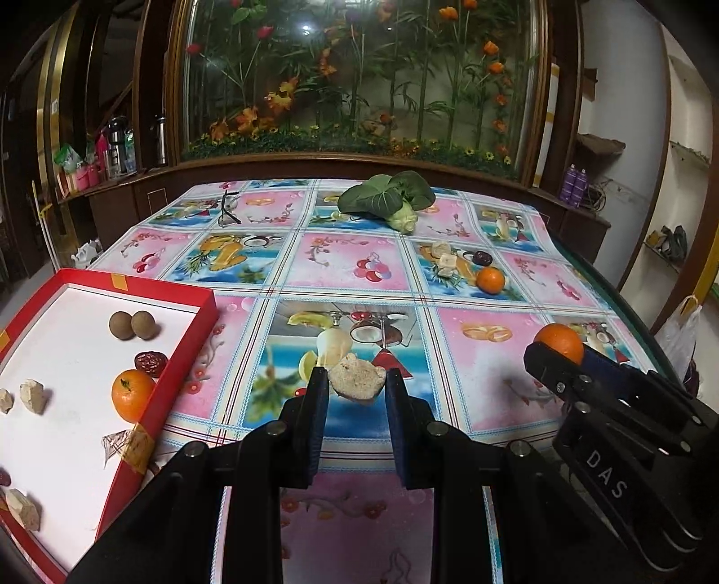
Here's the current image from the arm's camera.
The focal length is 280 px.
Point (232, 219) lies at roughly 37.3 cm from the camera.
From the lens, point (151, 173) is about 95.5 cm away.
Along the camera's viewing axis, point (326, 452) is 13.5 cm out.
From the viewpoint of this photo, point (254, 361) is 18.1 cm away.
The range from the camera to point (261, 389) is 16.4 cm.
The segment joining point (261, 389) and point (254, 361) has a length of 2.5 cm.
From where the picture was taken, point (385, 156) is about 107.4 cm away.
